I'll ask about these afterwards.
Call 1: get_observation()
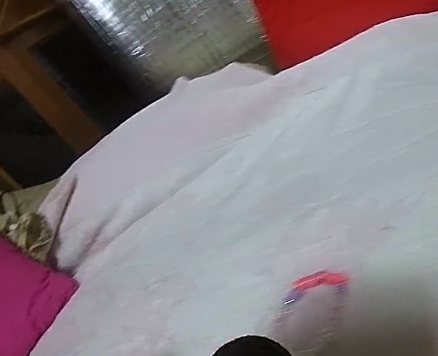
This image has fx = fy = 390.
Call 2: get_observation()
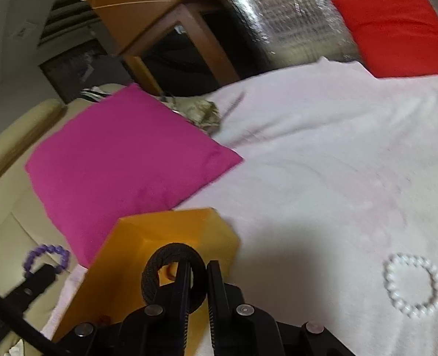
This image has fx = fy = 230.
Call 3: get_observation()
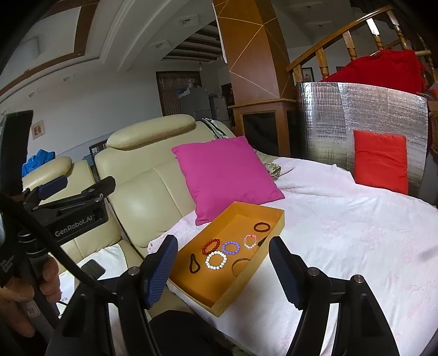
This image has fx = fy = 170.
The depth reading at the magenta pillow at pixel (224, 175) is 68 centimeters.
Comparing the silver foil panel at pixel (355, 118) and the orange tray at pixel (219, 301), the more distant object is the silver foil panel.
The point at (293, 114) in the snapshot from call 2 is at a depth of 45 centimeters.
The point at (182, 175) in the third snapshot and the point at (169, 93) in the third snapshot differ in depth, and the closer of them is the point at (182, 175) in the third snapshot.
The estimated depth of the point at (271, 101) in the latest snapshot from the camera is 94 centimeters.
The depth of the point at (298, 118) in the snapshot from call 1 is 43 centimeters.
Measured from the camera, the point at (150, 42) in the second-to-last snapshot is 78 centimeters away.
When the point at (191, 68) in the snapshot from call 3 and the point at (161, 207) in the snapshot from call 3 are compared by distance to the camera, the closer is the point at (161, 207) in the snapshot from call 3.
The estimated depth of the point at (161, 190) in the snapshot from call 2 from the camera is 39 centimeters.
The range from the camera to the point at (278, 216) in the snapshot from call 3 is 53 centimeters.
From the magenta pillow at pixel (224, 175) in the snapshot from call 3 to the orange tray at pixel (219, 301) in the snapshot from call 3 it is 48 centimeters.
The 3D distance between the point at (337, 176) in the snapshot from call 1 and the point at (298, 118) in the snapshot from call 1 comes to 15 centimeters.
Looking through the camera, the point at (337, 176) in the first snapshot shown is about 29 centimeters away.
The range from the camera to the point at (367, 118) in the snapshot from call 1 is 33 centimeters.
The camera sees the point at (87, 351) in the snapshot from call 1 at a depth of 36 centimeters.
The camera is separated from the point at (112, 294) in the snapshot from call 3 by 7 centimeters.
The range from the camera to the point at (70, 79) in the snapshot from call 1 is 94 centimeters.
